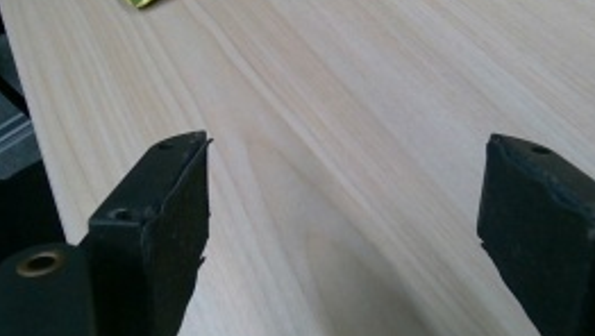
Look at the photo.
The distance from the camera to the spot at (110, 76) is 0.200 m.
The spot at (543, 182) sits 0.078 m from the camera.
The distance between the lens and the spot at (166, 334) is 0.076 m.
The estimated depth of the spot at (105, 280) from the camera is 0.069 m.
